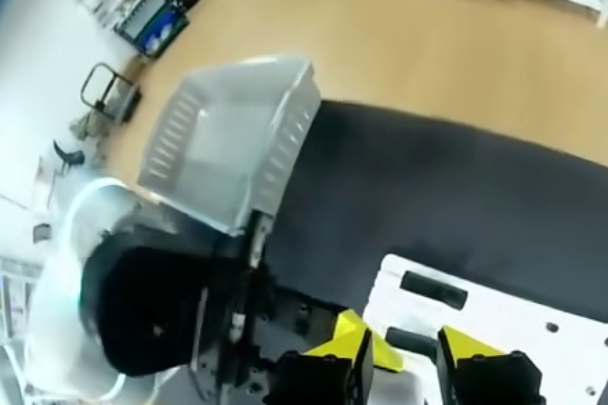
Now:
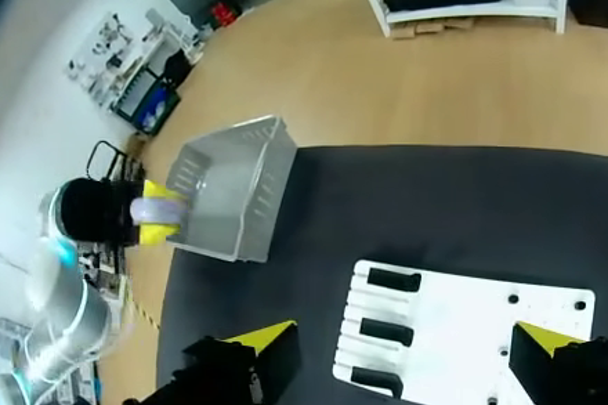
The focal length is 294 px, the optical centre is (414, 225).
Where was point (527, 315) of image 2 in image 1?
[563, 347]
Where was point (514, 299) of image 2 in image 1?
[554, 328]
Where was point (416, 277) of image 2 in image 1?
[461, 291]
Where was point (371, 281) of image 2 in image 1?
[405, 285]
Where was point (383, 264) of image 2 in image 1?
[418, 265]
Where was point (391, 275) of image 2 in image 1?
[430, 283]
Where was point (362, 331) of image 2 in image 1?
[388, 340]
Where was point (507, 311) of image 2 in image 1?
[547, 340]
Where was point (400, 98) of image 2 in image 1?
[424, 56]
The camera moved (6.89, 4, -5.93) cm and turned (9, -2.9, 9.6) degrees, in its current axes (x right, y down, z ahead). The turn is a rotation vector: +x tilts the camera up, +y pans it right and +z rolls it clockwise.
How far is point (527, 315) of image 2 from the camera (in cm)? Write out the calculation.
In image 1: (563, 347)
Lens distortion: too large to triangulate
Depth by eye ≈ 30.1 cm
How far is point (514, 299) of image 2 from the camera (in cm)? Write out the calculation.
In image 1: (554, 328)
Lens distortion: too large to triangulate
Depth by eye ≈ 30.4 cm
